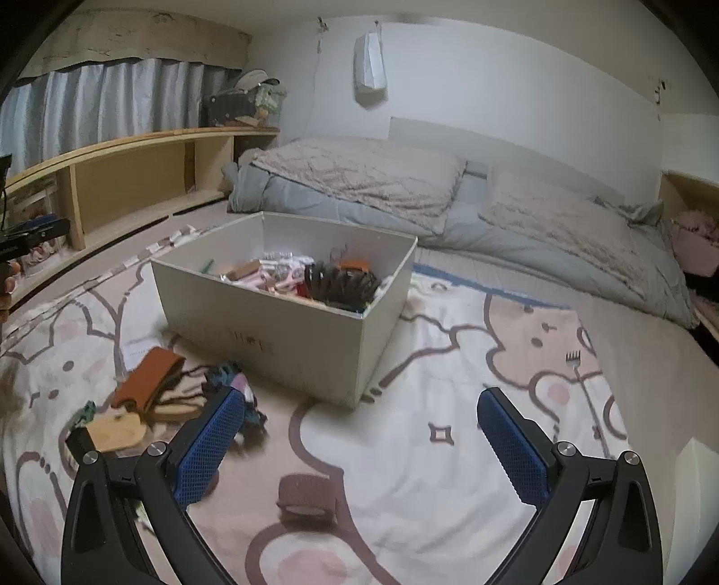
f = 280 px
How far away from the viewer does the spot at <546, 445> sit? Reply in plain English.
Relative to the camera, the spot at <546, 445> sits at a depth of 64 mm.
Where along the depth axis is the orange-brown leather pouch @ <145, 378>, counting from the camera? Reply in plain English.
The distance from the camera to the orange-brown leather pouch @ <145, 378> is 220 mm.
Could you check if the box @ <279, 335> is closer to the camera than 500 mm? Yes or no?
yes
Quick check: how far is the orange-brown leather pouch @ <145, 378> from the box @ <279, 335>? Reply in plain English.
The estimated distance from the box @ <279, 335> to the orange-brown leather pouch @ <145, 378> is 160 mm.
I want to know how far the spot at <332, 311> is from the camera. Reply in plain English.
Measured from the camera, the spot at <332, 311> is 221 mm away.
how far is it the spot at <206, 188> to the spot at <332, 311>
Reply in plain English.
Taking depth into account, the spot at <206, 188> and the spot at <332, 311> are 1212 mm apart.
